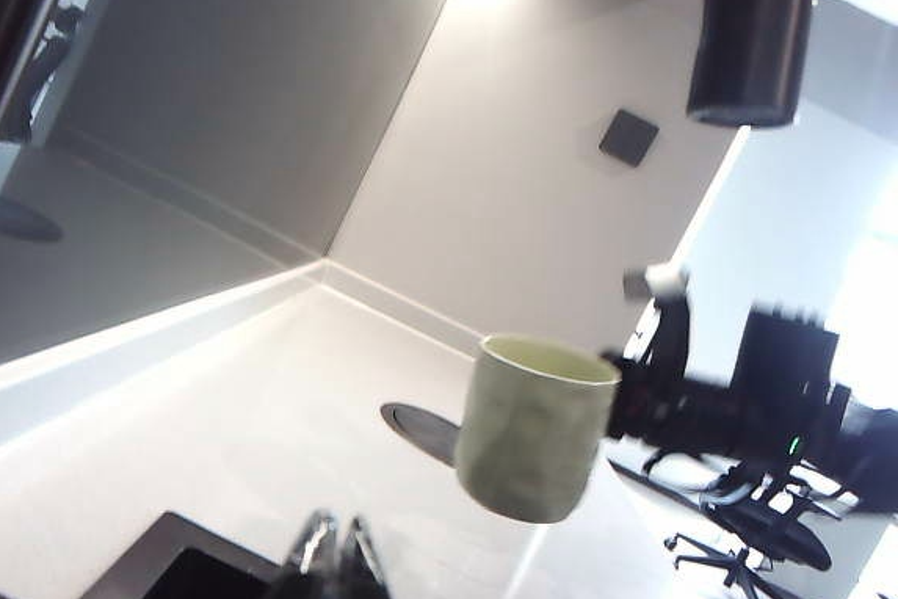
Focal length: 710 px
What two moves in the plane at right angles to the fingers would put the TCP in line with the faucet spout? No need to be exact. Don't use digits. eight centimetres right, then five centimetres up
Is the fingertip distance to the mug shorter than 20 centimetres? no
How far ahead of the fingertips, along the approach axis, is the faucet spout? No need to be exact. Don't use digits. ten centimetres
